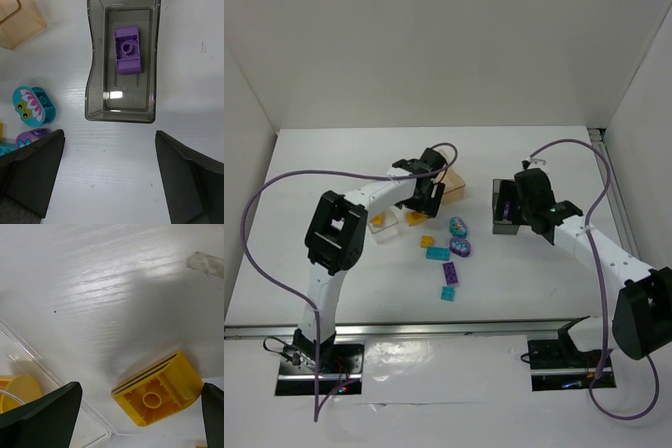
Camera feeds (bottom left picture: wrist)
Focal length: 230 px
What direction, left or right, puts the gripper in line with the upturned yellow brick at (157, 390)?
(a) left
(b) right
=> b
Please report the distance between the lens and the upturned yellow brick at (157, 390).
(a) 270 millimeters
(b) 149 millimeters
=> b
